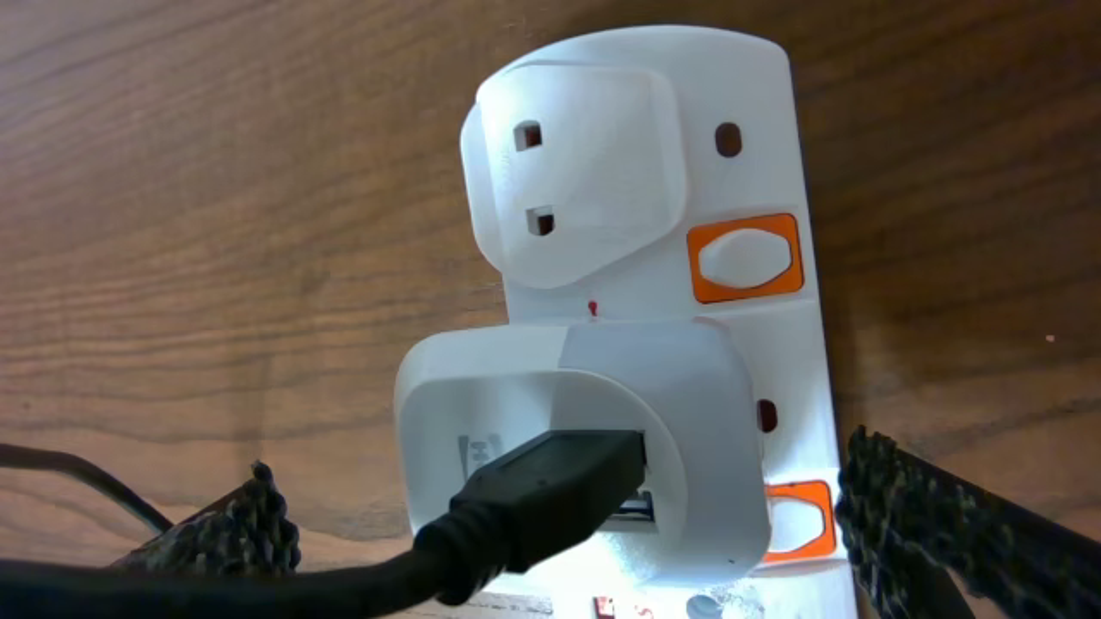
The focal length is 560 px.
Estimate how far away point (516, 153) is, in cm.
12.1
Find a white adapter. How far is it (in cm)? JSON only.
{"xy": [632, 164], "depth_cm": 11.2}
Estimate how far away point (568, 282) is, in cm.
12.0
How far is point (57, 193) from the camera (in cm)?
23.1
